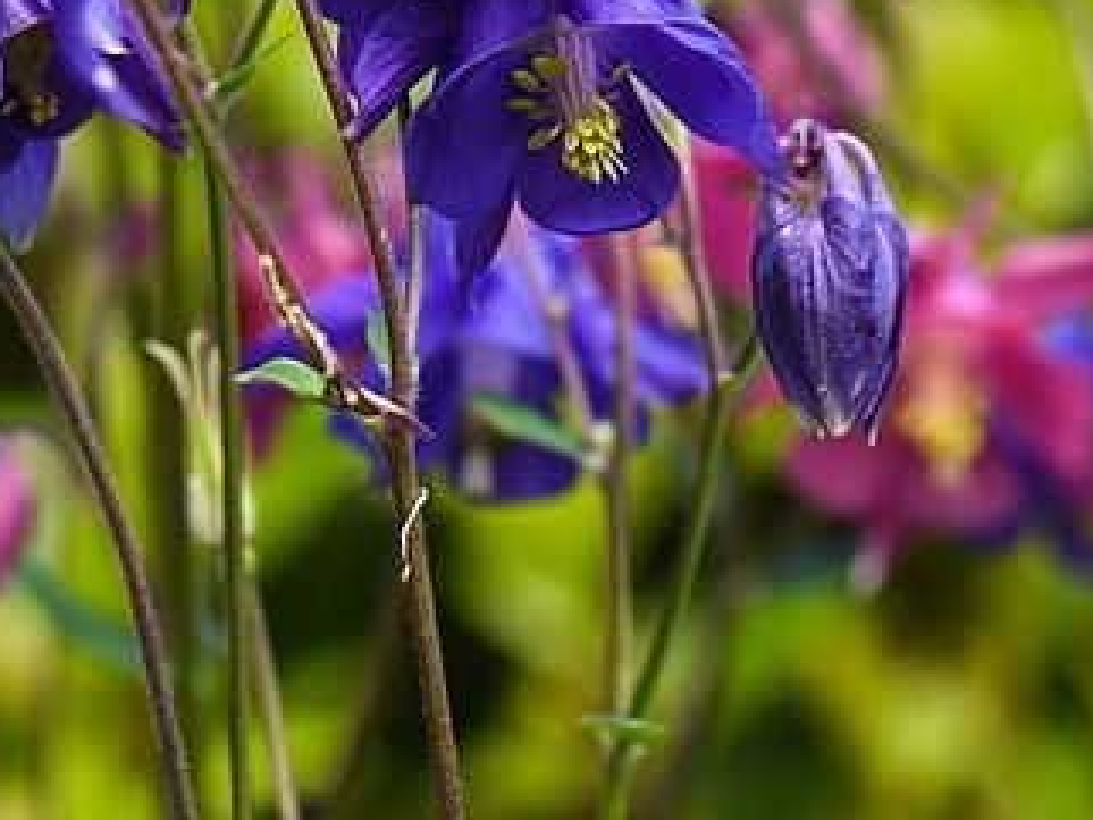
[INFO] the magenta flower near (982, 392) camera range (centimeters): 60.8
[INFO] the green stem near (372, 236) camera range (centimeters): 39.9
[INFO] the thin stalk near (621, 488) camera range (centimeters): 46.6
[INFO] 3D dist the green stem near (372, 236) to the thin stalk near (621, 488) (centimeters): 7.6
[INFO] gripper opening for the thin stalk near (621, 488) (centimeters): 0.2
